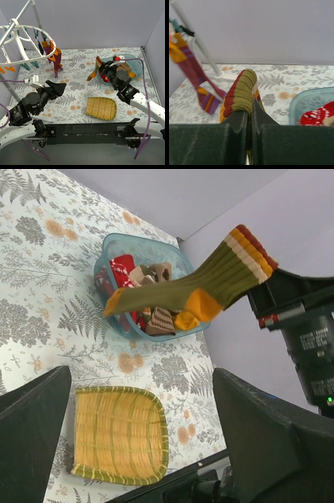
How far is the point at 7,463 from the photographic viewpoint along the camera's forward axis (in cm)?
8.0

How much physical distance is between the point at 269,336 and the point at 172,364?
306 mm

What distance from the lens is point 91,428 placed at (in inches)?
17.15

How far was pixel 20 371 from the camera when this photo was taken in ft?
1.317

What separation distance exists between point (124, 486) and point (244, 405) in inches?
17.69

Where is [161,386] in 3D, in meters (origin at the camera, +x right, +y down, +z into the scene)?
(-0.014, 0.116, 0.648)

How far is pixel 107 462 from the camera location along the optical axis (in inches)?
17.28

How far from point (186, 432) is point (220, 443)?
14.8 cm

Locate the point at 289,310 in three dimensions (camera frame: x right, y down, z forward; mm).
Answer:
(137, -29, 325)

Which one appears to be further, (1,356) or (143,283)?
(143,283)

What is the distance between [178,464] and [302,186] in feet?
2.657

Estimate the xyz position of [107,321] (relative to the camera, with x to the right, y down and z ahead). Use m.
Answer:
(-0.126, -0.030, 0.583)

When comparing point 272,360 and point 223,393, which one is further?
point 272,360

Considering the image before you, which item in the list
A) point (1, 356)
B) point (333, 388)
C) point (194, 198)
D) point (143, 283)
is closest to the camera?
point (333, 388)

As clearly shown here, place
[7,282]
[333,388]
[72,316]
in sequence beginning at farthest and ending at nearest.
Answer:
[72,316], [7,282], [333,388]

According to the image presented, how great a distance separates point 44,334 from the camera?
45.3 cm

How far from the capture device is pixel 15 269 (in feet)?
1.491

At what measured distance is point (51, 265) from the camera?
518 millimetres

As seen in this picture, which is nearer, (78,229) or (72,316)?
(72,316)

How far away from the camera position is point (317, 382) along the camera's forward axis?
33.7 centimetres

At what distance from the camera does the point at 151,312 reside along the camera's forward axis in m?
0.628

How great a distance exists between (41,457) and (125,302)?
30.2 centimetres

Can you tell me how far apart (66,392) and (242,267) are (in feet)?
0.867
